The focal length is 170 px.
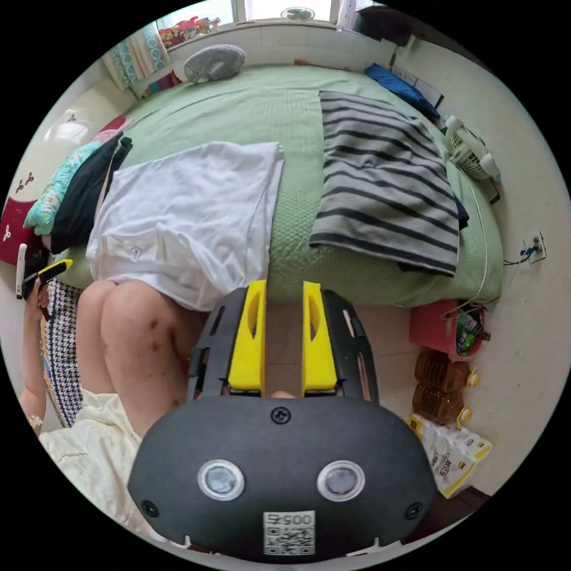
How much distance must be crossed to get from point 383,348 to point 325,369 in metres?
0.719

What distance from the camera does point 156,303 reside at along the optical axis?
0.219 m

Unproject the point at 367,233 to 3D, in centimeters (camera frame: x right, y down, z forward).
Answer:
(9.7, -6.4, 17.7)

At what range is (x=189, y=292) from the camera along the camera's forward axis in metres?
0.253

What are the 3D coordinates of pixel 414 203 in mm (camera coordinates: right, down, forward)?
(180, -117, 172)

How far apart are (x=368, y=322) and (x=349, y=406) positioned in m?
0.679

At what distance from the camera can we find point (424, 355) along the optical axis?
0.565m

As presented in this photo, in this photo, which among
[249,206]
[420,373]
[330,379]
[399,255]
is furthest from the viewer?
[420,373]

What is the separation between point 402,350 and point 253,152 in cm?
86.9

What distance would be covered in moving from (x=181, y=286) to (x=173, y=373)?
0.150m

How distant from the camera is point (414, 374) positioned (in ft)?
1.931

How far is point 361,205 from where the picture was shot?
16.8 cm

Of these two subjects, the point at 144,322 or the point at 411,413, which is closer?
the point at 144,322

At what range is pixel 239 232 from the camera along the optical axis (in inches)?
8.68

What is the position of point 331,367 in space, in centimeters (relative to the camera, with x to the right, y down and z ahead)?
(2.0, 3.4, 6.4)

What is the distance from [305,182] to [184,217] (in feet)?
0.662

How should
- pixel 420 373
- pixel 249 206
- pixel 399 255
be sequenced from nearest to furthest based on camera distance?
pixel 399 255 < pixel 249 206 < pixel 420 373

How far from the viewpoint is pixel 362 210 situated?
6.67 inches

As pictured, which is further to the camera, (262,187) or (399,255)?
(262,187)

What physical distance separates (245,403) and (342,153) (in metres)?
0.295

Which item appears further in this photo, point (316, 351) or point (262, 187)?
point (262, 187)

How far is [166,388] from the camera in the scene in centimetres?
18.9

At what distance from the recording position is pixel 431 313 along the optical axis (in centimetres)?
48.8
